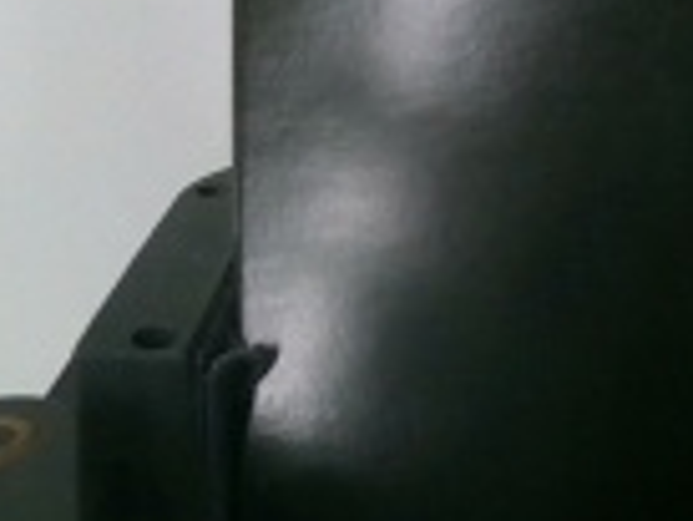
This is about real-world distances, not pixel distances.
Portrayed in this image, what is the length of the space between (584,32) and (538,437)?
0.095ft

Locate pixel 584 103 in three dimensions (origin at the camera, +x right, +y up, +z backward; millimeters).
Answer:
(17, 11, -77)

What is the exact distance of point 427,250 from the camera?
79mm

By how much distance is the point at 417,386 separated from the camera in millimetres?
78

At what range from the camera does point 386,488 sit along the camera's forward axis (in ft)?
0.26

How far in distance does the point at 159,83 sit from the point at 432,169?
71 millimetres

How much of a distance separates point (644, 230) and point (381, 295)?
0.02m

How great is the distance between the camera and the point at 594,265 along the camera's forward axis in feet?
0.25

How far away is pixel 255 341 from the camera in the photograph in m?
0.08

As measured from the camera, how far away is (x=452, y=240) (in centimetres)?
7.8

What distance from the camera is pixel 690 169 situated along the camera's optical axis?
0.08 meters

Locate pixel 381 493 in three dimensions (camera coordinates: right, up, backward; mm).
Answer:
(3, -16, -78)

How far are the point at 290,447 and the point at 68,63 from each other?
80 mm

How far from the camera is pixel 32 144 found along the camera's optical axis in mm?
143

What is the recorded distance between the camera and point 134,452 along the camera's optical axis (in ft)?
0.25

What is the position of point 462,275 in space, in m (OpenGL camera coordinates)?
(0.008, -0.001, -0.078)

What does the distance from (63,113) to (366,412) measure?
8.0 centimetres
